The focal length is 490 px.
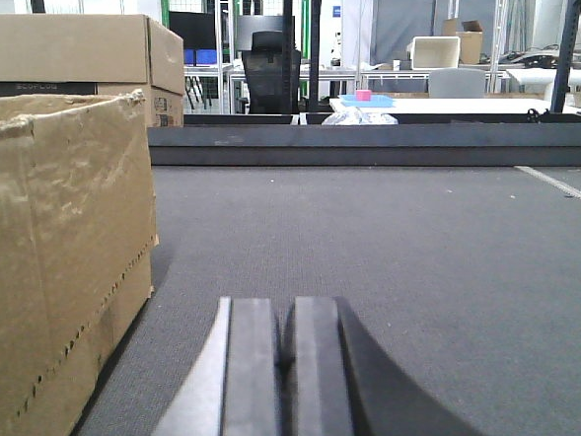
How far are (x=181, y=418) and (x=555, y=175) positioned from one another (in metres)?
0.956

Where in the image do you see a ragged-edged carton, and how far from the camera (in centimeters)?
[56,266], 25.4 centimeters

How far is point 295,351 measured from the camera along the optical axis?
94 millimetres

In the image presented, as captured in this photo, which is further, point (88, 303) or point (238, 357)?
point (88, 303)

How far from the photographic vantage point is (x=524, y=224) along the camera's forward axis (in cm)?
67.0

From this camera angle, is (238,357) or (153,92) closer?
(238,357)

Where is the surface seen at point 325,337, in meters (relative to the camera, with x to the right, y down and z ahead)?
(0.007, 0.024, 0.098)

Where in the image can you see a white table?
(440, 105)

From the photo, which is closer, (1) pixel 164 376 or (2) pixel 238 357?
(2) pixel 238 357

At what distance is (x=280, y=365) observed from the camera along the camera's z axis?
0.305 ft

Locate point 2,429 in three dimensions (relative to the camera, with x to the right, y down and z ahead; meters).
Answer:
(-0.146, 0.108, 0.250)

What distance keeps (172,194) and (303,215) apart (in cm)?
25.8

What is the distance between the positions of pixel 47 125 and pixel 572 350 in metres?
0.406

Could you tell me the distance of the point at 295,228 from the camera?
0.653 metres

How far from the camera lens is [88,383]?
0.269m

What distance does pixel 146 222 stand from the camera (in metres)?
0.498

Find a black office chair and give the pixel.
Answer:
(270, 68)

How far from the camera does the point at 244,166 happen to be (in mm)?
966

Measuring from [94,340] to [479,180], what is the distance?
741 mm

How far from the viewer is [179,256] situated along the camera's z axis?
0.463 meters
